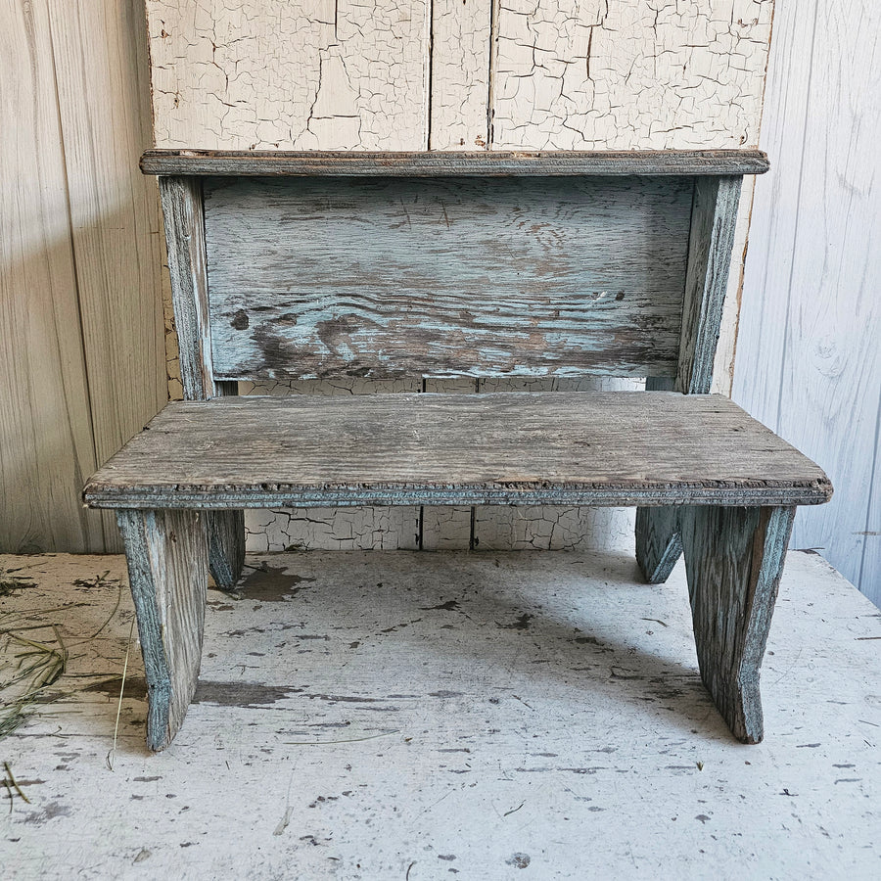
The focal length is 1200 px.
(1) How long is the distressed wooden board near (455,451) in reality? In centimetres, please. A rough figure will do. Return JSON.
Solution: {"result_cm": 42}
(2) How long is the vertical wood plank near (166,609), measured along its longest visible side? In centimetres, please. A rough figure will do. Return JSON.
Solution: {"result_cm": 13}
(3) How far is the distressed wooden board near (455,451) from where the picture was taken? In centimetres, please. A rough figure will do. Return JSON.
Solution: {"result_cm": 69}
